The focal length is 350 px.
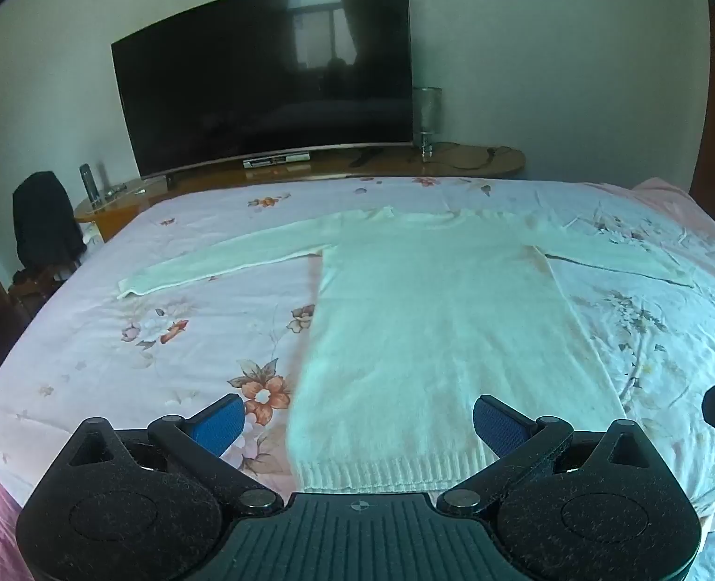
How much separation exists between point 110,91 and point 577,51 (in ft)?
7.539

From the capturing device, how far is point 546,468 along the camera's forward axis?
0.072m

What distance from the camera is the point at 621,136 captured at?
1.269m

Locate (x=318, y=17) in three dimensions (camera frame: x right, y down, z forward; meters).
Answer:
(-0.139, -0.956, 0.939)

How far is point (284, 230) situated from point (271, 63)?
83.3cm

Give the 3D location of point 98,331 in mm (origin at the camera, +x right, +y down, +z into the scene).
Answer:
(-419, 57, 447)

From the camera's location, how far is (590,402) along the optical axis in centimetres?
30.8

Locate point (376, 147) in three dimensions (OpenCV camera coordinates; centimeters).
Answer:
(7.1, -55.1, 126.4)

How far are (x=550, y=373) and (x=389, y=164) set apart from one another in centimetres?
103.3

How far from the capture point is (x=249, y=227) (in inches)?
27.03

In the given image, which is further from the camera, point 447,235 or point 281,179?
point 281,179

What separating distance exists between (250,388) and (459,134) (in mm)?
1434

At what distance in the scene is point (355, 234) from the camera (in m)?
0.623

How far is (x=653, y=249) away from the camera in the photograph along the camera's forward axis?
0.568 meters

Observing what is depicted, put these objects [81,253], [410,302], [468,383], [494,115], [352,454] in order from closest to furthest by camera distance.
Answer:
[352,454] < [468,383] < [410,302] < [494,115] < [81,253]

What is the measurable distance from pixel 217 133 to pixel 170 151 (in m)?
0.240

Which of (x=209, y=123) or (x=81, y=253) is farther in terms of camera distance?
(x=81, y=253)

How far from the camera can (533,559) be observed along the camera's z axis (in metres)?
0.038

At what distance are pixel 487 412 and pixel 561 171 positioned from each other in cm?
173.6

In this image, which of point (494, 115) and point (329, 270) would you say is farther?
point (494, 115)

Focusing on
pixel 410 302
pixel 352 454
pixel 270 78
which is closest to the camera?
pixel 352 454

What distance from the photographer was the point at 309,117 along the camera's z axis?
1189mm

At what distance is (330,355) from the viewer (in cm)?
39.8
